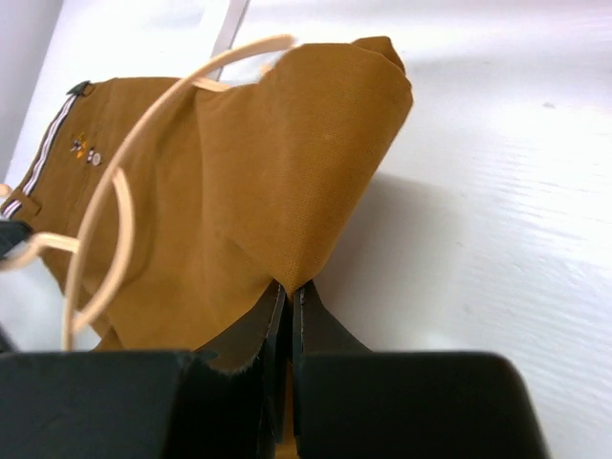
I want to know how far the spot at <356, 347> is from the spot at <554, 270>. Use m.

0.151 m

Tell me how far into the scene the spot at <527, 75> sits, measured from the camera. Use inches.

8.2 in

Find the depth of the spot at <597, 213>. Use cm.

17.9 cm

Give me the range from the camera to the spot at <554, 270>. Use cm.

18.4 cm

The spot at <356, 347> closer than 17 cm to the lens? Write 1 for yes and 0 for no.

1

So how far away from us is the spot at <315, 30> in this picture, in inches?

12.1 in

